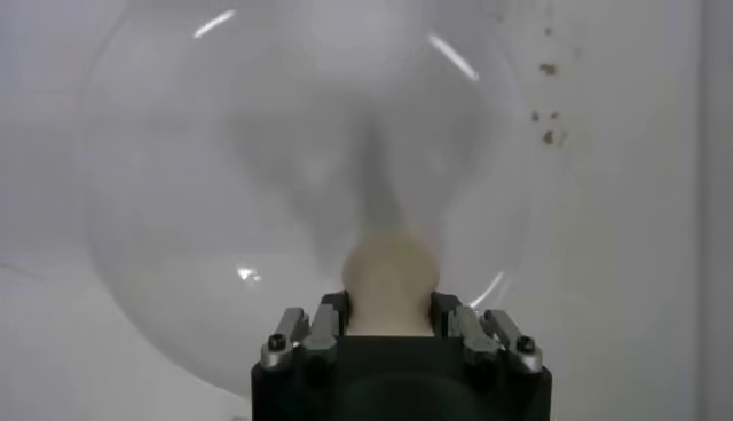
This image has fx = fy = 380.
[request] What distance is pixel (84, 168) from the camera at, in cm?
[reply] The depth is 23.6 cm.
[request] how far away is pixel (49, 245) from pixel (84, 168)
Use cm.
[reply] Just about 6.4 cm.
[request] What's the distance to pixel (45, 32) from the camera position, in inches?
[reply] I'd estimate 9.7 in.
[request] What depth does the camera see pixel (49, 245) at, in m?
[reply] It's about 0.253 m away.
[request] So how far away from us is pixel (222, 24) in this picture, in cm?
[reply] It's roughly 25.0 cm from the lens.
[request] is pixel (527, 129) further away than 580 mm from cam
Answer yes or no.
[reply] No.
